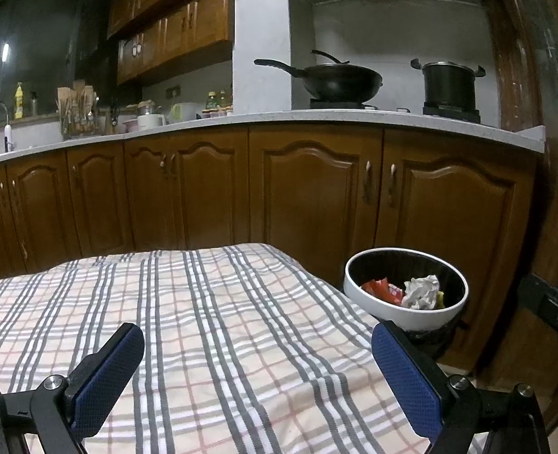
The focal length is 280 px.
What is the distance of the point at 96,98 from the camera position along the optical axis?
1.424 metres

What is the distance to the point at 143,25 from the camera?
4.757ft

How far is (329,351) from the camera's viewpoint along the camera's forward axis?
26.5cm

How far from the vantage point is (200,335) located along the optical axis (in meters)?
0.288

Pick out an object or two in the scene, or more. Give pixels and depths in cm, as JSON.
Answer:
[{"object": "checked tablecloth", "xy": [224, 354], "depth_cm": 26.4}, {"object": "pot", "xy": [449, 85], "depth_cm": 71.1}, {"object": "white counter", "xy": [404, 121], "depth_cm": 62.5}, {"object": "white-rimmed trash bin", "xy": [386, 306], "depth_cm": 31.1}, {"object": "wok", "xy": [337, 81], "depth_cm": 87.7}]

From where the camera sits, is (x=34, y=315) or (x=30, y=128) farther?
(x=30, y=128)

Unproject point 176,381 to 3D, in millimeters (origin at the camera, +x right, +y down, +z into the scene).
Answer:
(-94, 144, 218)

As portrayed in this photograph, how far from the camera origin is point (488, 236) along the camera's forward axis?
592 millimetres

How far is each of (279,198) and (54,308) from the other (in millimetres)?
738

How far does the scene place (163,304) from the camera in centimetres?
34.0

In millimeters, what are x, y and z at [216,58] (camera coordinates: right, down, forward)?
(-366, -1060, 1483)

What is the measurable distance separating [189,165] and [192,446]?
3.602ft

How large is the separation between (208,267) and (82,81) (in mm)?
1807

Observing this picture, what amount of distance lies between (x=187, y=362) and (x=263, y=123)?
79.2 cm

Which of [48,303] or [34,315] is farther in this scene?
[48,303]

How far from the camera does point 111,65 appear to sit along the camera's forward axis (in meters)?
1.729

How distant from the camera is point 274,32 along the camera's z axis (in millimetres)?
1060

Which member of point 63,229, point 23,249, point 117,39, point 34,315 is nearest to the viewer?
point 34,315
